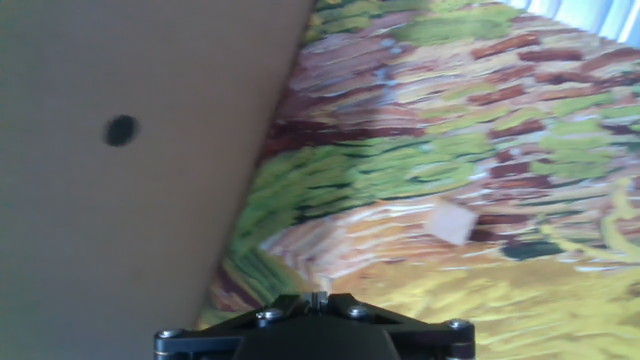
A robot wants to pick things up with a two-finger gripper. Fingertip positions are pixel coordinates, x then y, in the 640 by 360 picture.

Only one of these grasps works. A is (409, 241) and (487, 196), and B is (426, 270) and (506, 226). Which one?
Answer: A

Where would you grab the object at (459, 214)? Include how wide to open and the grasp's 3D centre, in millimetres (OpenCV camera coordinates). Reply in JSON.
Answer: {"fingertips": [[420, 206], [474, 231]], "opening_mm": 52, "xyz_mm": [110, 38, 400]}

